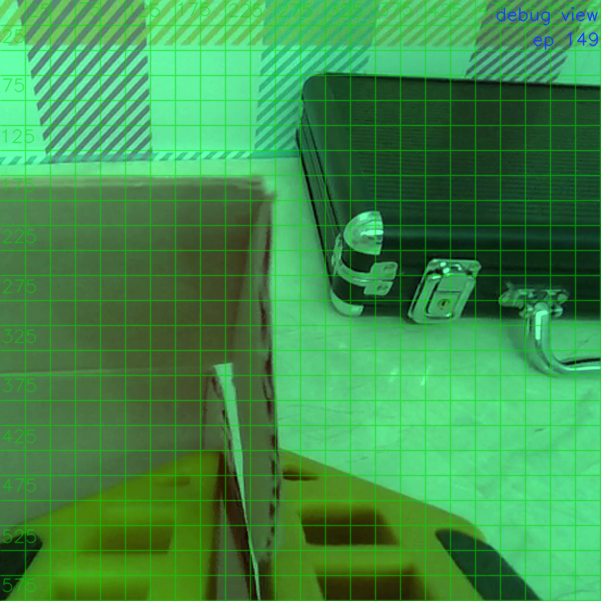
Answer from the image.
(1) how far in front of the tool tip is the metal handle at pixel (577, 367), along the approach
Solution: 151 millimeters
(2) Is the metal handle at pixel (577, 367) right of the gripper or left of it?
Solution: Right
